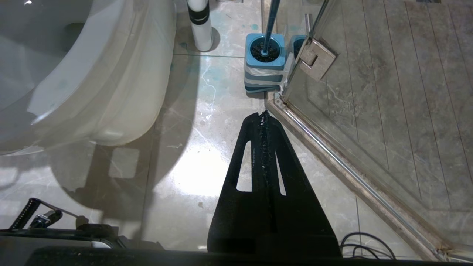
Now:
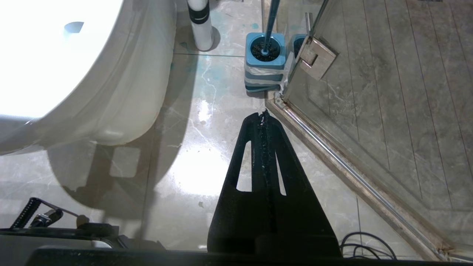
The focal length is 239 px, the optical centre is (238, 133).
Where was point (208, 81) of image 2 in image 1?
[208, 82]
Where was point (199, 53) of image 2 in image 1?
[199, 53]
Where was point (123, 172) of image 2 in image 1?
[123, 173]
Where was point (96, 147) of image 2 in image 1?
[95, 147]
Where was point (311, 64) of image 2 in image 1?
[311, 65]
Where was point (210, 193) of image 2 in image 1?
[210, 193]
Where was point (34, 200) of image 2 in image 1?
[34, 201]
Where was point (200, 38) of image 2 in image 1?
[199, 38]
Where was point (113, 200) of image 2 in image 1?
[113, 200]
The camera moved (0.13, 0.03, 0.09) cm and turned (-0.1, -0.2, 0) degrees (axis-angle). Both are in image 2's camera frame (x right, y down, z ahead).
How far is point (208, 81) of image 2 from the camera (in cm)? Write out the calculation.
Same point in image 1: (208, 82)
Lens distortion: small
Without the rotation = (208, 82) rotated by (0.1, 0.2, 0) degrees = (209, 82)
Parallax in x = 209 - 208 = 1 px, too small to triangulate
Depth by eye ≈ 74.5 cm
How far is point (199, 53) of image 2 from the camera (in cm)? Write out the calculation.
Same point in image 1: (199, 53)
Lens distortion: small
Without the rotation = (199, 53) rotated by (0.1, 0.2, 0) degrees = (200, 53)
Parallax in x = 200 - 199 = 1 px, too small to triangulate
Depth by eye ≈ 77.8 cm
